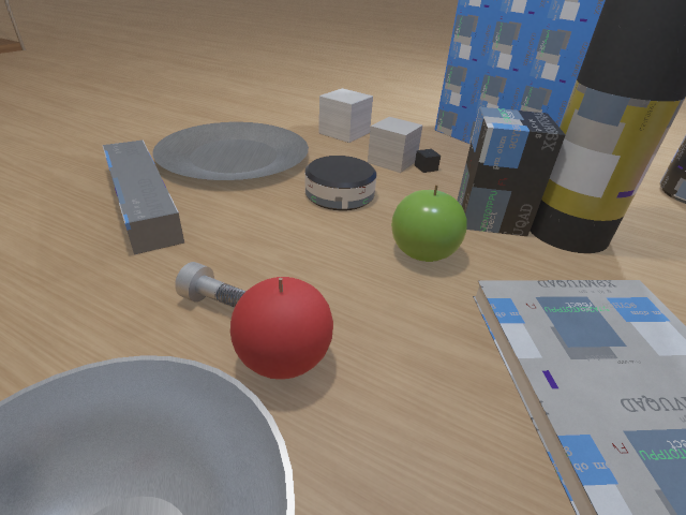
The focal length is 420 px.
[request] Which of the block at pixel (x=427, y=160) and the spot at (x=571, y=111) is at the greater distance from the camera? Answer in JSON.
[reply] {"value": "block at pixel (x=427, y=160)"}
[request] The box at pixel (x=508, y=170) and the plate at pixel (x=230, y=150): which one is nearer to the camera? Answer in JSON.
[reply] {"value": "box"}
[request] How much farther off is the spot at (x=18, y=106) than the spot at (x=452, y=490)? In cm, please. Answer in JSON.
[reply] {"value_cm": 47.3}
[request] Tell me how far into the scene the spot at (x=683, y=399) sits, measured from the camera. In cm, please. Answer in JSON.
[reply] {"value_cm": 27.1}
